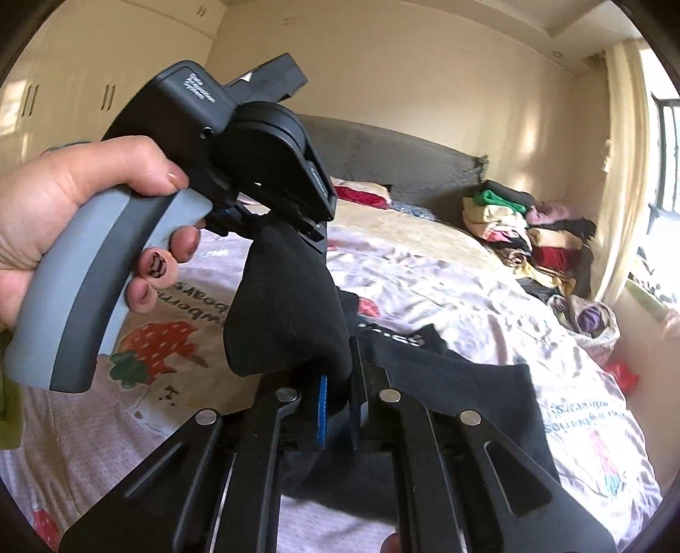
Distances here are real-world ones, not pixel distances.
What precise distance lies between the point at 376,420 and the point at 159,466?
0.209 ft

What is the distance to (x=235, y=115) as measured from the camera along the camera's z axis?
0.278 feet

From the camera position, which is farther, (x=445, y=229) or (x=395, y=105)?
(x=395, y=105)

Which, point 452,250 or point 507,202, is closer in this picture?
point 452,250

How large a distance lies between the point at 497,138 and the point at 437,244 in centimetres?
166.5

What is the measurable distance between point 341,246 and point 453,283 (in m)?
0.280

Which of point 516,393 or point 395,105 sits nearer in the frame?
point 516,393

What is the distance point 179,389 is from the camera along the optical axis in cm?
17.9

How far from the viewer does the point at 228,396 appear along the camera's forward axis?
0.190 m

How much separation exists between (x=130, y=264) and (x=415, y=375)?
0.257 metres

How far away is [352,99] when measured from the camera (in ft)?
6.178

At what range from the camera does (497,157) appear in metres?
1.807

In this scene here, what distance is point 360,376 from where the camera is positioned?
91 millimetres

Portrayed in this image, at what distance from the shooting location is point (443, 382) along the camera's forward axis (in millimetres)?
245

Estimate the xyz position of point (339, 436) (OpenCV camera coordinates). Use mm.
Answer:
(1, 108, 157)

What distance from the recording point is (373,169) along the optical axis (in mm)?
1854

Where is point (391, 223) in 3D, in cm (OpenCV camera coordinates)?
(25.8, -26.6, 121.1)

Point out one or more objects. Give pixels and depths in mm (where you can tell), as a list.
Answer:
- socks (285, 315)
- headboard (383, 149): 1829 mm
